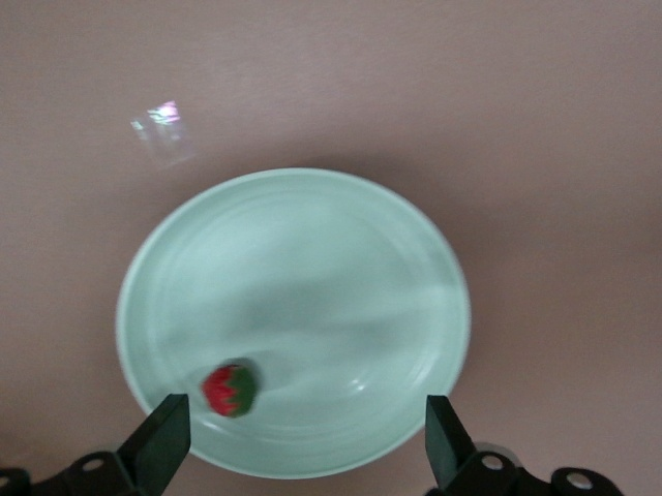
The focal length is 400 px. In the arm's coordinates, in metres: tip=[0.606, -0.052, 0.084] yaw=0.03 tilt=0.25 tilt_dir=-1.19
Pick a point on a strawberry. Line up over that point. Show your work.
Strawberry: pixel (229, 388)
Going straight down, the gripper lands at: (304, 311)
Gap right in the picture ≈ -0.045 m
Gap up in the picture ≈ -0.034 m
Picture right, in the arm's axes = (cos(yaw), sin(yaw)) = (cos(0.03), sin(0.03)) = (1.000, 0.030)
Picture up, in the arm's axes = (-sin(yaw), cos(yaw)) = (-0.030, 1.000)
Move = gap right × picture right + gap up × picture up = -0.045 × (1.000, 0.030) + (-0.034) × (-0.030, 1.000) = (-0.044, -0.035) m
New position = tip + move = (0.606, -0.052) + (-0.044, -0.035) = (0.562, -0.087) m
Length of the move = √((-0.044)² + (-0.035)²) = 0.056 m
Lined up before the move (within 0.02 m)? 0.056 ≥ 0.02, so no
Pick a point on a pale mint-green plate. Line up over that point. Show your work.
Pale mint-green plate: pixel (308, 274)
Going straight down, the gripper lands at: (304, 311)
Gap right in the picture ≈ 0.004 m
Gap up in the picture ≈ 0.024 m
Picture right, in the arm's axes = (cos(yaw), sin(yaw)) = (cos(0.03), sin(0.03)) = (1.000, 0.030)
Picture up, in the arm's axes = (-sin(yaw), cos(yaw)) = (-0.030, 1.000)
Move = gap right × picture right + gap up × picture up = 0.004 × (1.000, 0.030) + 0.024 × (-0.030, 1.000) = (0.003, 0.024) m
New position = tip + move = (0.606, -0.052) + (0.003, 0.024) = (0.609, -0.028) m
Length of the move = √(0.003² + 0.024²) = 0.024 m
Lined up before the move (within 0.02 m)? 0.024 ≥ 0.02, so no
